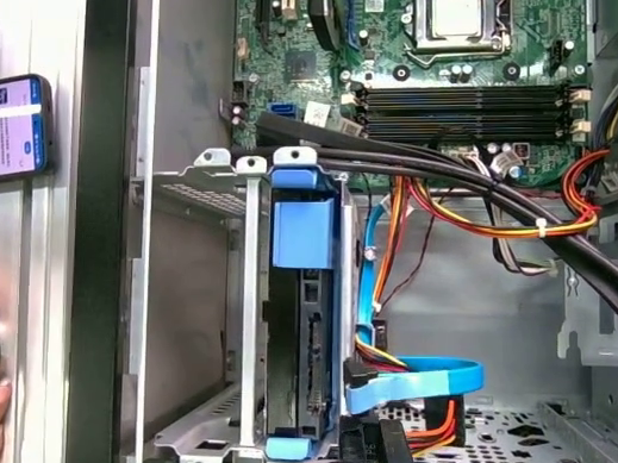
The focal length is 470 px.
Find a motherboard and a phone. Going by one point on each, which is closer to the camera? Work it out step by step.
Motherboard: at (447, 56), depth ≈ 32.2 cm
Phone: at (7, 127), depth ≈ 36.0 cm
Comparison: 32.2 < 36.0
Closer: motherboard
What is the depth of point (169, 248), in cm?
25.0
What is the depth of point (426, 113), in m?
0.320
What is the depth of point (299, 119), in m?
0.332
